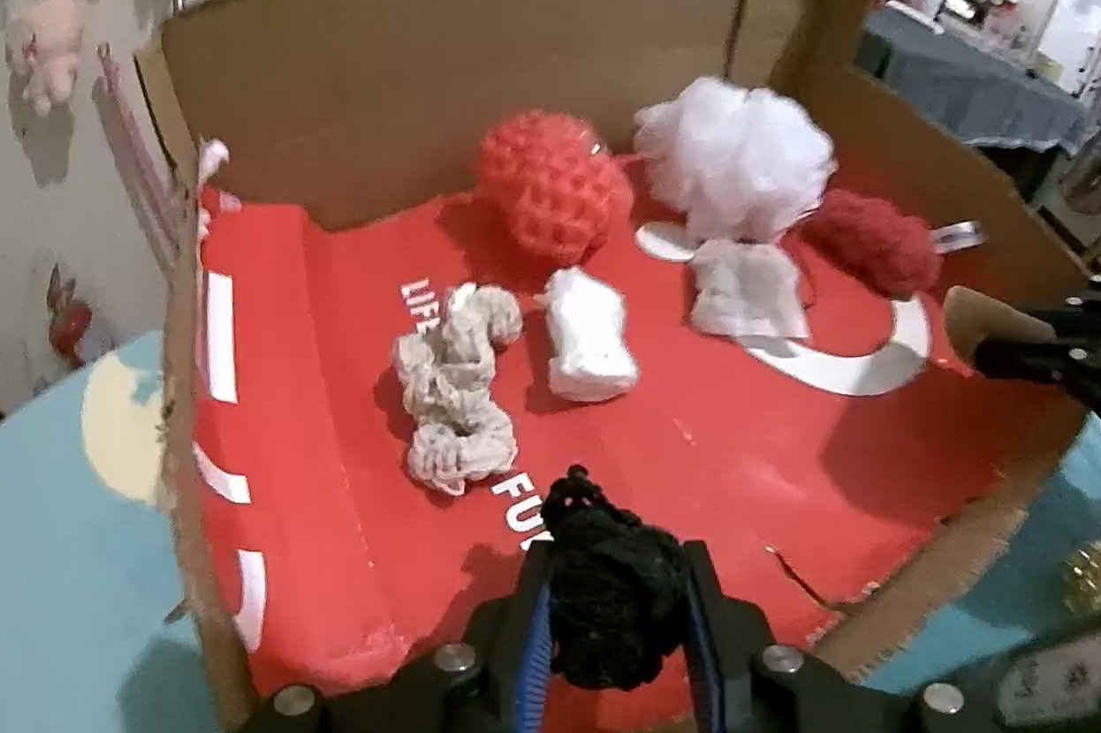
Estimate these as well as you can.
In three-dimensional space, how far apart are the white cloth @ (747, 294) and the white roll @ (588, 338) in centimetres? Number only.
7.2
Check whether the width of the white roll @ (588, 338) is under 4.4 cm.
Yes.
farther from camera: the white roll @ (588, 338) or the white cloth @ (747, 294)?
white cloth
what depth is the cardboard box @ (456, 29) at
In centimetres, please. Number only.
17.8
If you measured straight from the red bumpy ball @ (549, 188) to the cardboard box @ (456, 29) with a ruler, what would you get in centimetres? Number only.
9.1
